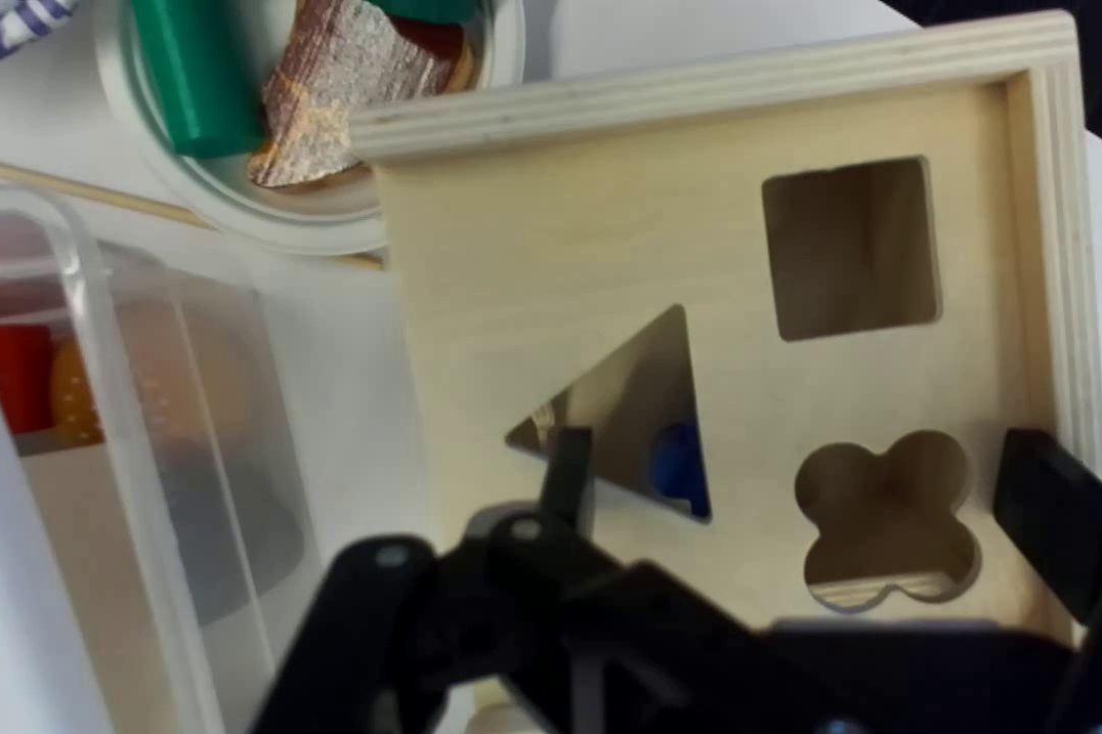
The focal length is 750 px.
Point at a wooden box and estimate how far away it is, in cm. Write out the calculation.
Pixel: (749, 247)
Edges: (422, 413), (1093, 319)
Apparent size = √((1093 - 422)² + (413 - 319)²) = 678 px
Physical size ≈ 13.2 cm
Distance = focal length × physical size / apparent size = 750 × 13.2 / 678 = 14.6 cm
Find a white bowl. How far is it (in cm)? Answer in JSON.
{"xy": [315, 223], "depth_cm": 27.1}
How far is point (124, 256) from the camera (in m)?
0.202
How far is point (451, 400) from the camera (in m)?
0.154
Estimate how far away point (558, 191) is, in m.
0.144
